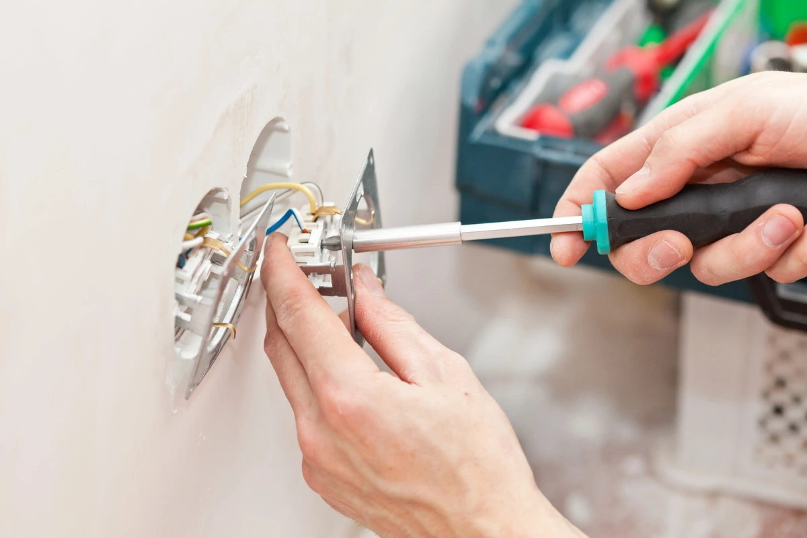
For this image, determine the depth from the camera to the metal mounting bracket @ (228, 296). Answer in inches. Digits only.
15.6
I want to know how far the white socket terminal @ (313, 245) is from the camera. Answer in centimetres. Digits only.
38.8
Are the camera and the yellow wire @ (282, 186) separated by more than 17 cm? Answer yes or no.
yes
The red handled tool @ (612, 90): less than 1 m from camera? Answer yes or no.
yes
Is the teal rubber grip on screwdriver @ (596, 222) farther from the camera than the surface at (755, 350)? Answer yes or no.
no
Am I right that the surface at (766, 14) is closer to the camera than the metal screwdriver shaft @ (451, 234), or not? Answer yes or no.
no
